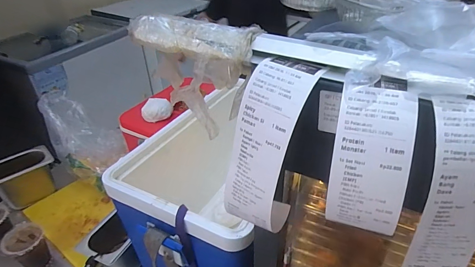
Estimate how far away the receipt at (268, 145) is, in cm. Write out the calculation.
Edge pixels: (288, 60), (248, 221)
Real size: about 16.1 cm
Size in the image = sqrt((288 - 248)^2 + (221 - 60)^2) = 166 px
Focal length: about 320 px
Depth = focal length * real size / size in the image = 320 * 16.1 / 166 = 31.0 cm
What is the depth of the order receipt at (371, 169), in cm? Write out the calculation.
Edge pixels: (385, 88), (362, 229)
Real size: about 11.3 cm
Size in the image = sqrt((385 - 362)^2 + (229 - 88)^2) = 143 px
Depth = focal length * real size / size in the image = 320 * 11.3 / 143 = 25.3 cm
